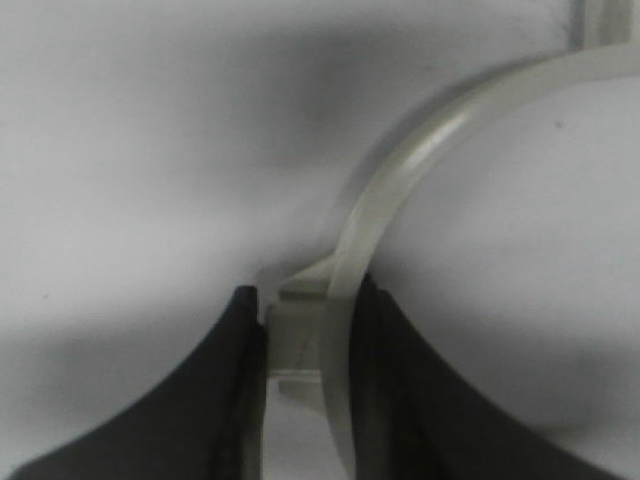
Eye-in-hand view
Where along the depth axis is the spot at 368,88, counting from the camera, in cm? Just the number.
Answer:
12.8
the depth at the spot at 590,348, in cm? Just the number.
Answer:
14.4
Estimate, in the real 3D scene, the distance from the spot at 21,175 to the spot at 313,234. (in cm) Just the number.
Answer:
6.6
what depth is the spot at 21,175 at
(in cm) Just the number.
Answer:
12.6
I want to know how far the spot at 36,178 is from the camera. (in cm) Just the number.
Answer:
12.6
